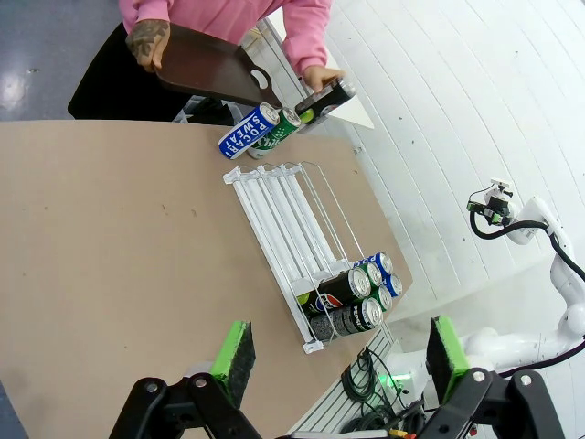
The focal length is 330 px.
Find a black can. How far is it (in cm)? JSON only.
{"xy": [350, 287], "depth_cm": 54.3}
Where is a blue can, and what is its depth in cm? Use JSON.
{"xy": [262, 118], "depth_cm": 59.9}
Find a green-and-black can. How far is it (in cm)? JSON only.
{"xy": [289, 123], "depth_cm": 65.1}
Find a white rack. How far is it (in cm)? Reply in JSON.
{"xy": [299, 253], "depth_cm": 69.7}
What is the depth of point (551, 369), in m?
1.518
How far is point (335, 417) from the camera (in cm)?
78.0
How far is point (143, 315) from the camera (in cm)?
40.2
